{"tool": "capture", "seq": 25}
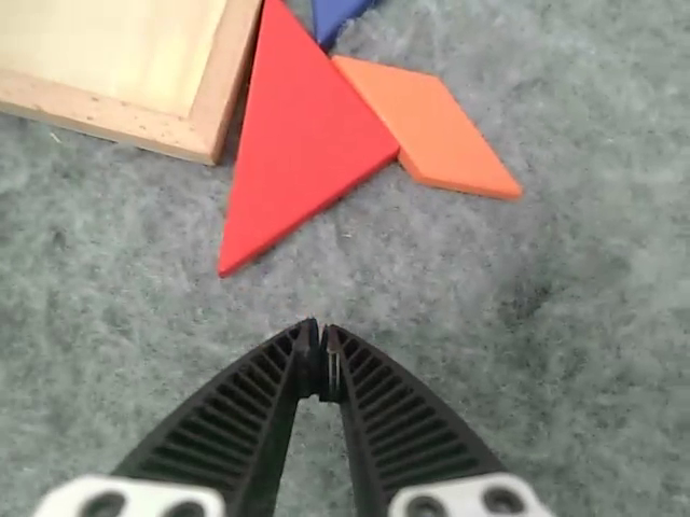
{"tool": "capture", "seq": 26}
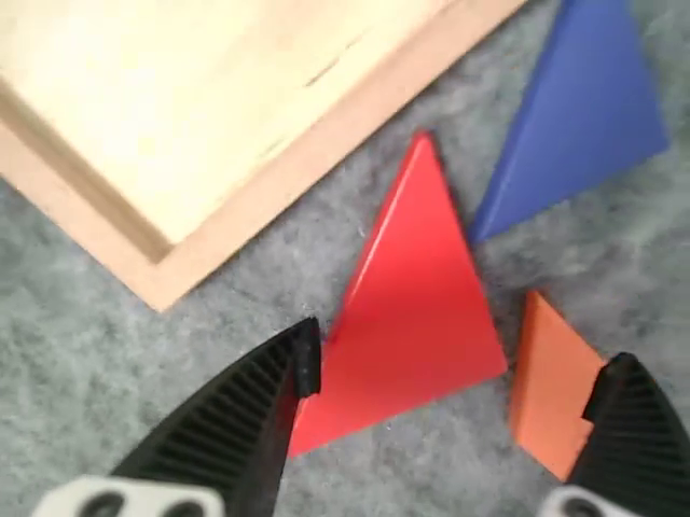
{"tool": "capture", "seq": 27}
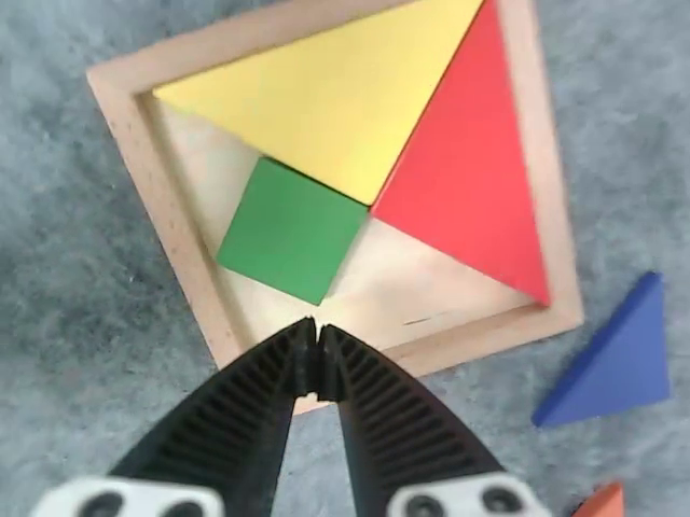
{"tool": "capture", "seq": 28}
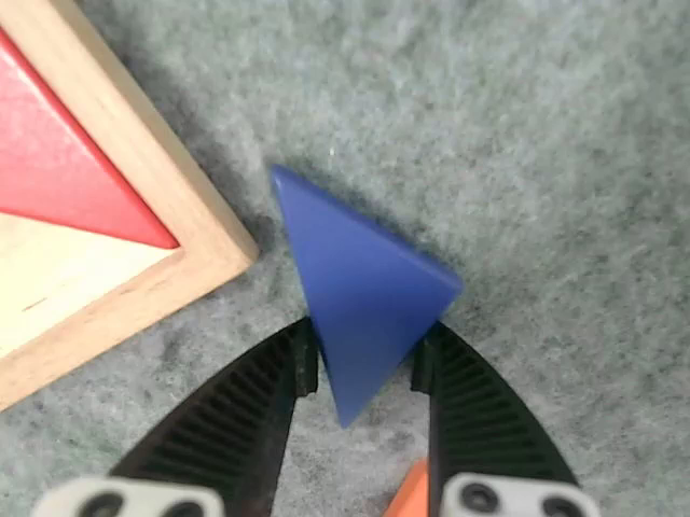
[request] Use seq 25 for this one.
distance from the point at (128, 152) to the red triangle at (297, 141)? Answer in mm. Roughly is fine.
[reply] about 52 millimeters
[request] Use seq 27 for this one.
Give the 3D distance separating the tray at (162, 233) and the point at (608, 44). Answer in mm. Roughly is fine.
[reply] about 146 millimeters
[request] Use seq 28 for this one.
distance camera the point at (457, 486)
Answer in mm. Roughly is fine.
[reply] about 74 millimeters
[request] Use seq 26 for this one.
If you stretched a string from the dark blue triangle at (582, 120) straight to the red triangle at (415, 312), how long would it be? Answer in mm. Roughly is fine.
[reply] about 59 millimeters
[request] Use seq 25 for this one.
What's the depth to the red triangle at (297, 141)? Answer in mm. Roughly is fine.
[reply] about 148 millimeters
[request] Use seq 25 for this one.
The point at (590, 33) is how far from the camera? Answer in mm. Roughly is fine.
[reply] about 184 millimeters
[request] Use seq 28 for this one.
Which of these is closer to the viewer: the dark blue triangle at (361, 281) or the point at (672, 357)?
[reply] the dark blue triangle at (361, 281)
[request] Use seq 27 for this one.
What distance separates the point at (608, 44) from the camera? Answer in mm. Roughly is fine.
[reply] about 148 millimeters
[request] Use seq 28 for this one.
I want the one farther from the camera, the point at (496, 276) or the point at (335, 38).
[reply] the point at (496, 276)
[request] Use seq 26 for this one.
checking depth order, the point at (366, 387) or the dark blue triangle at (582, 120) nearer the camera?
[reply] the dark blue triangle at (582, 120)
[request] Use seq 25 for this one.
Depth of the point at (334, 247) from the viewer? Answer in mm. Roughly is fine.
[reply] about 153 millimeters
